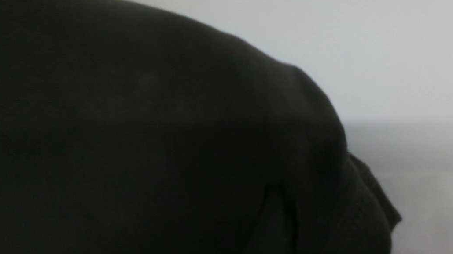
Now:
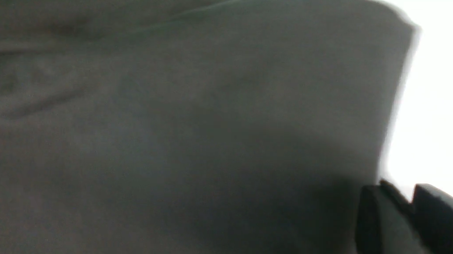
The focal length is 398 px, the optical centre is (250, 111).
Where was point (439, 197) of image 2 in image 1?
on the gripper
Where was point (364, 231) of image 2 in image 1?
on the gripper
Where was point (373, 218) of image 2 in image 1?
on the gripper
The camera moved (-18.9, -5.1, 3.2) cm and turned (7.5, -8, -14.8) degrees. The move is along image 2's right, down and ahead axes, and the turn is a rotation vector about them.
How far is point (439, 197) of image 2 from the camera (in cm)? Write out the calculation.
Match in image 1: it moves with the camera, so can't triangulate
Depth by eye ≈ 10.0 cm
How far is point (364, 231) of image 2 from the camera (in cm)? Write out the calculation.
Match in image 1: it moves with the camera, so can't triangulate
Depth by eye ≈ 9.6 cm
